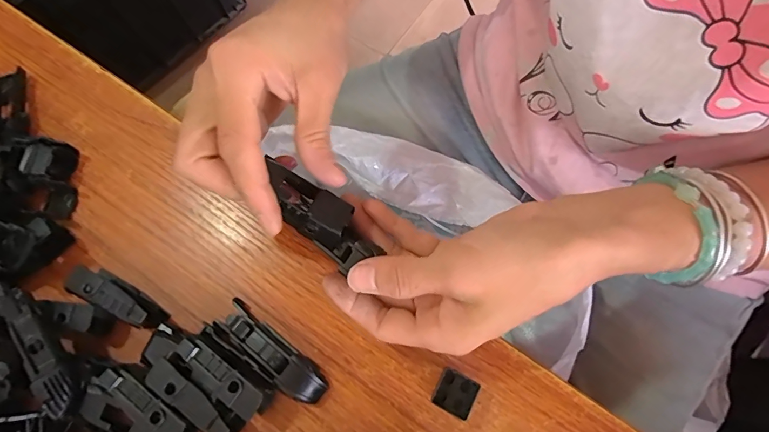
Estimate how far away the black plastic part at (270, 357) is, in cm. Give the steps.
Opposite edges: (226, 317), (321, 398)
Real size ≈ 6.8 cm
Apparent size = √((321 − 226)² + (398 − 317)²) = 125 px
Focal length ≈ 420 px
Distance = focal length × real size / apparent size = 420 × 6.8 / 125 = 22.8 cm
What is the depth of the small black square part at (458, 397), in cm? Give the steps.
Opposite edges: (463, 375), (447, 412)
Real size ≈ 2.1 cm
Apparent size = √((463 − 447)² + (412 − 375)²) = 40 px
Distance = focal length × real size / apparent size = 420 × 2.1 / 40 = 22.1 cm
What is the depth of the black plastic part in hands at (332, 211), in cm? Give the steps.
Opposite edges: (265, 155), (375, 256)
Real size ≈ 7.4 cm
Apparent size = √((375 − 265)² + (256 − 155)²) = 149 px
Distance = focal length × real size / apparent size = 420 × 7.4 / 149 = 20.9 cm
